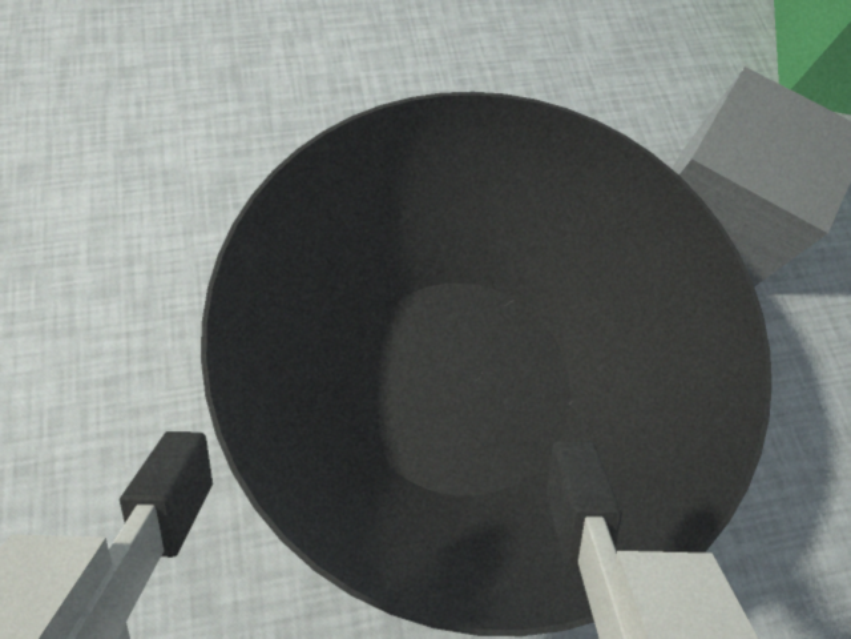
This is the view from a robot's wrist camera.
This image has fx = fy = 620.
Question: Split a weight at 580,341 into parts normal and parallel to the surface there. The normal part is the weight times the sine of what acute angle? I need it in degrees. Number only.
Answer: 39

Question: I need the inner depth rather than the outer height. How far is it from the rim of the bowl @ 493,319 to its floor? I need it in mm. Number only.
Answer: 66

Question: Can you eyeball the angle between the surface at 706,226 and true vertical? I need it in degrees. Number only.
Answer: 10

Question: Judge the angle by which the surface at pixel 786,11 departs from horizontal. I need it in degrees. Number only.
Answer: 90

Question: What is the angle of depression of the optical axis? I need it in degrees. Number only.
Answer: 68

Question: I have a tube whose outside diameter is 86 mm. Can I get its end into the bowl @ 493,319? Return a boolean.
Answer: True

